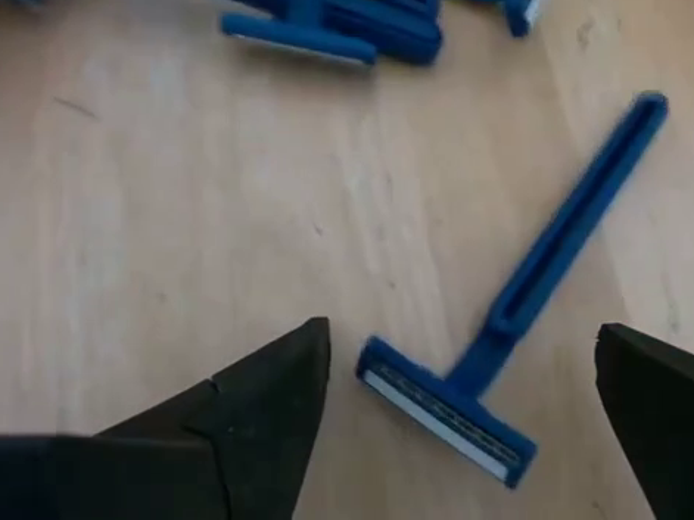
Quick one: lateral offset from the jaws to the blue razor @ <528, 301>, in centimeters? I'd say 1.7 centimeters to the right.
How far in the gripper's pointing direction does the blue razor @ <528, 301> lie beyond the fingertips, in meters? Still 0.008 meters.
